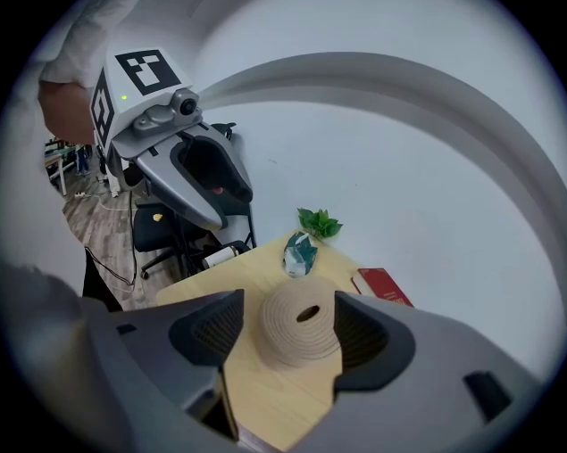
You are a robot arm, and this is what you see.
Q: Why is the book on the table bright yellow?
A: It's red, not yellow.
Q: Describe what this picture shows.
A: A gripper's jaws are in front of a light wooden table holding a round beige mat, a green and white item, a plant and a red book, with a second gripper at upper left and an office chair behind.
Q: Could you tell me how far apart point (375, 270) and the point @ (304, 324) really are?
A: 39.0 cm
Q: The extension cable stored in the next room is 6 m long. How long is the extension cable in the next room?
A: The extension cable is 6 m long.
Q: checking depth order, the point @ (304, 324) or point (188, 267) nearer the camera?
A: the point @ (304, 324)
Q: At what distance from the camera does point (221, 274) appear?
A: 33.7 cm
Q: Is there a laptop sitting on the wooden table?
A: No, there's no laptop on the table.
